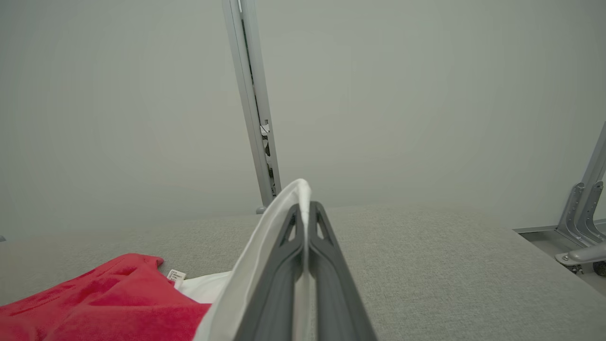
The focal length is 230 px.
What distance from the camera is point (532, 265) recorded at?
0.27m

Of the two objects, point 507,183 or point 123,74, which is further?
point 507,183

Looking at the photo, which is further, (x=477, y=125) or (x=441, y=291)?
(x=477, y=125)

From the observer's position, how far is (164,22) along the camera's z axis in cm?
54.6

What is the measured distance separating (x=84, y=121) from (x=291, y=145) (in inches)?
22.62

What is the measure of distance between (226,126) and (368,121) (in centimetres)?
39.4

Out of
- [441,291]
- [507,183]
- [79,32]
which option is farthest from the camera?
[507,183]

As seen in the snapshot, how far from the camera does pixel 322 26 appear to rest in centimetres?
55.9

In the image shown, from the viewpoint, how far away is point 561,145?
2.154 feet

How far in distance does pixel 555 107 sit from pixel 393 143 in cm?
45.7

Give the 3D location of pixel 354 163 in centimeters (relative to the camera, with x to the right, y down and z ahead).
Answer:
(15.4, -7.7, 69.1)

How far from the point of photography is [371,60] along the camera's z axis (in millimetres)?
586

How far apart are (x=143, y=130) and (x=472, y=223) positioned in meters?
0.79

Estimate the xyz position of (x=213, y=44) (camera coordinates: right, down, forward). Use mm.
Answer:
(-220, -358, 568)

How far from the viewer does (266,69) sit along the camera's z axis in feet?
1.96

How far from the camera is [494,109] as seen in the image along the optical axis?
0.62 metres

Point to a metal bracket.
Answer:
[572, 207]

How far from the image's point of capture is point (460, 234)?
33.7 centimetres
